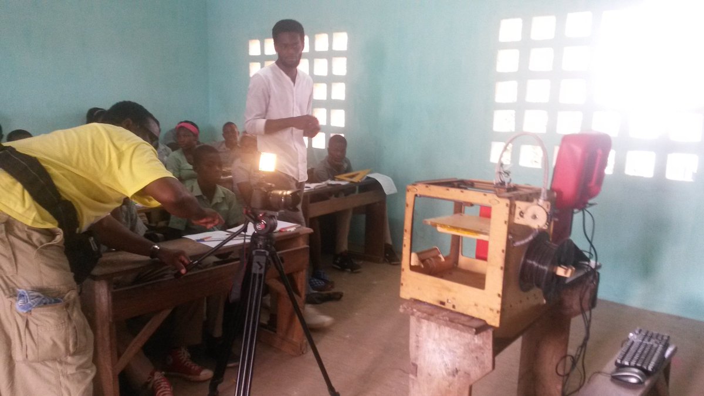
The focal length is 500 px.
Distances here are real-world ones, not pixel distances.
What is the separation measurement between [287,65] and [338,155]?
4.98 feet

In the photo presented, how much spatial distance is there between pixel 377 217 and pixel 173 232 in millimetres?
2040

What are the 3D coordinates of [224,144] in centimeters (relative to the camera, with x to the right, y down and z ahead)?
(-127, -53, 498)

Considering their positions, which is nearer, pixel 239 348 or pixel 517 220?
pixel 517 220

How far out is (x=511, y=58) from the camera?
3.48 m

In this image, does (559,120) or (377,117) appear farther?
(377,117)

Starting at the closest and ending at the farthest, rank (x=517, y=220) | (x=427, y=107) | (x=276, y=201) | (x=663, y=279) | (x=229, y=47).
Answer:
(x=517, y=220) < (x=276, y=201) < (x=663, y=279) < (x=427, y=107) < (x=229, y=47)

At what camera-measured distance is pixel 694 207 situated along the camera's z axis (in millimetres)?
2965

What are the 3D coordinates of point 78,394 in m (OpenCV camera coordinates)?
(-0.76, 0.55, 1.38)

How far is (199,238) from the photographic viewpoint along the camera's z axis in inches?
83.9

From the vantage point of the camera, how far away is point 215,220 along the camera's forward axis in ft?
4.98

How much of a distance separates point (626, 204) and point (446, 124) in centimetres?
137

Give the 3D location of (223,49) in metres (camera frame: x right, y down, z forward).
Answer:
(-1.36, -1.57, 5.25)

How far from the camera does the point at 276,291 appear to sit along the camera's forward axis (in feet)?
8.13

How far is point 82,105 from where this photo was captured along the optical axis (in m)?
4.48

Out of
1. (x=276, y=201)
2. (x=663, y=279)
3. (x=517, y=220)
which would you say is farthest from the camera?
(x=663, y=279)

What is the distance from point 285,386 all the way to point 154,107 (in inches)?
148

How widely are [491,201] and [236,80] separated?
14.2 feet

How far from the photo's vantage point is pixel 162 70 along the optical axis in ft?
16.5

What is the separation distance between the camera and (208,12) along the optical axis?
17.5 feet

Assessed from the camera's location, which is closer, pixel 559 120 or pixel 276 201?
pixel 276 201

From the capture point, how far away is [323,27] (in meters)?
4.37

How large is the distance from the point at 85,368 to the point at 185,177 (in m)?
2.00
